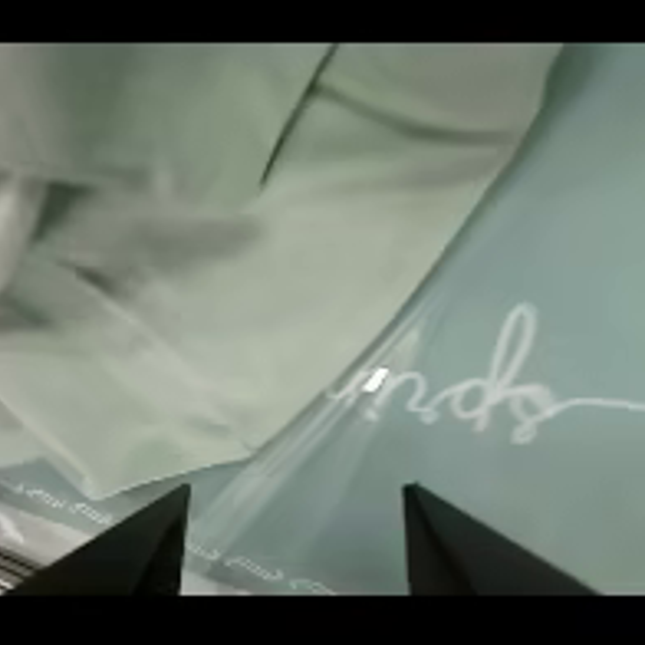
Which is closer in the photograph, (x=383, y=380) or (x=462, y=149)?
(x=462, y=149)

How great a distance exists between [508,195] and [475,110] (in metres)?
0.02

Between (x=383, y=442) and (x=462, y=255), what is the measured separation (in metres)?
0.08

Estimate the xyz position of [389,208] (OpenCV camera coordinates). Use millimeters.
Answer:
(18, -31, 210)

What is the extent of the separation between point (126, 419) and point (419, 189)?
190 mm

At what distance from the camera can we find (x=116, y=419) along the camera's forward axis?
33.5 cm

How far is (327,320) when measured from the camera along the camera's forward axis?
0.24 meters

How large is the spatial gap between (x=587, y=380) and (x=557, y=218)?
4.7 centimetres

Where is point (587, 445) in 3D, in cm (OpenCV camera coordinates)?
(7.6, 3.6, 21.9)

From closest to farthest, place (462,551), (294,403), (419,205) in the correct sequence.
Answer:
(462,551) < (419,205) < (294,403)

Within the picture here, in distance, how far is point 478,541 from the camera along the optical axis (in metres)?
0.15

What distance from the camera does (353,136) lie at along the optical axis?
20.4cm

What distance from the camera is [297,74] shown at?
203mm

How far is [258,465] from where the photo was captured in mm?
305

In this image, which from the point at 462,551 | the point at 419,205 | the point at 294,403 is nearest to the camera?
the point at 462,551

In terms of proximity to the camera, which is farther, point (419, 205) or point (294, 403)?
point (294, 403)

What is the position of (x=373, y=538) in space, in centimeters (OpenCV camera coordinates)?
(2.0, 8.4, 29.2)

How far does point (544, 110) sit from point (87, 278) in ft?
0.61

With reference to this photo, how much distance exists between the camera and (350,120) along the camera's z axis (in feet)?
0.66

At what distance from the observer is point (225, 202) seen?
0.24 metres

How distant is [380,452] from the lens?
26.5 cm

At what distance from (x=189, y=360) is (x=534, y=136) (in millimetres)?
159

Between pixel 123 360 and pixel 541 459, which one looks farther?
pixel 123 360
